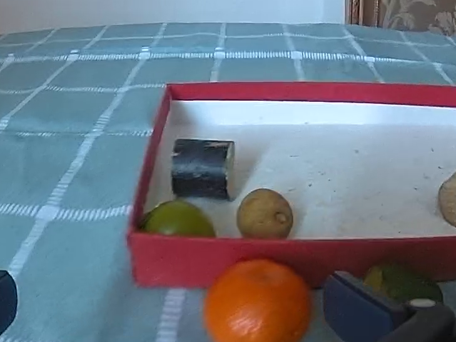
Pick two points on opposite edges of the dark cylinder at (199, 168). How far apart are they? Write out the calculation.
Physical size ≈ 3.4 cm
Endpoints: (171, 167), (231, 171)
Apparent size = √((231 - 171)² + (171 - 167)²) = 60 px
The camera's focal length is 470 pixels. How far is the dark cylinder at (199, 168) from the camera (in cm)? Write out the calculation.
Depth = focal length × physical size / apparent size = 470 × 3.4 / 60 = 26.6 cm
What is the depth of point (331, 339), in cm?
18.0
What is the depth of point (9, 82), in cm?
49.0
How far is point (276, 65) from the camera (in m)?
0.492
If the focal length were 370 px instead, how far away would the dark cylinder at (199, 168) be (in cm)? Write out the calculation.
Depth = focal length × physical size / apparent size = 370 × 3.4 / 60 = 21.0 cm
